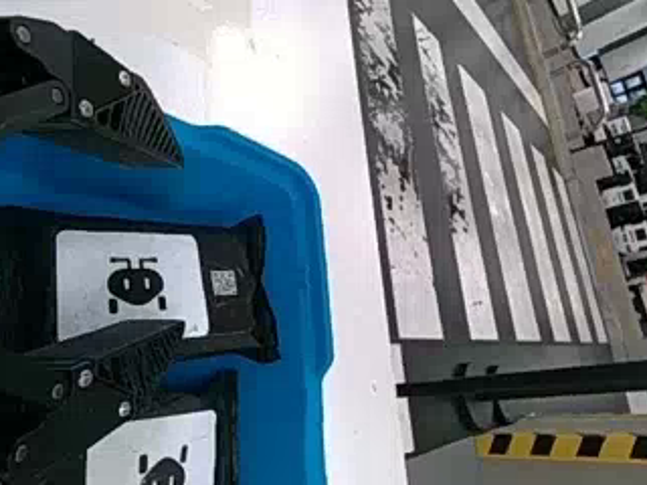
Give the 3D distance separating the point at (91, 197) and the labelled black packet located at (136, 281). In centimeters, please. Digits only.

6.9

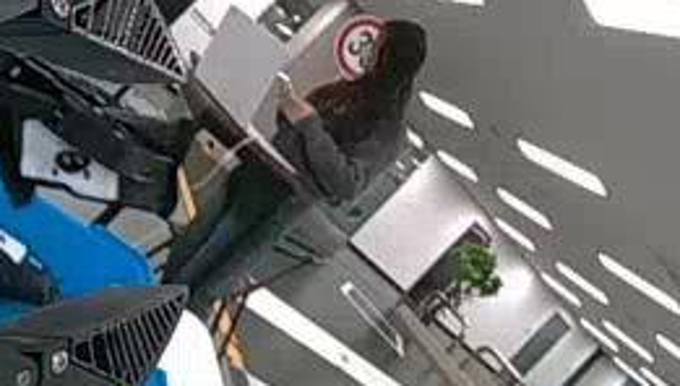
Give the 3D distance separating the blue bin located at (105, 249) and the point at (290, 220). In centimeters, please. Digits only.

112.8

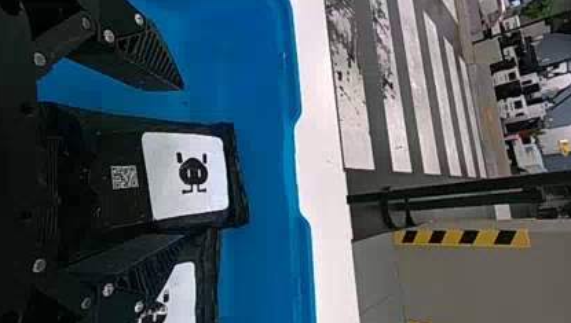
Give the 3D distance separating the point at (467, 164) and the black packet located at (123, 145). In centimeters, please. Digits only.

495.5

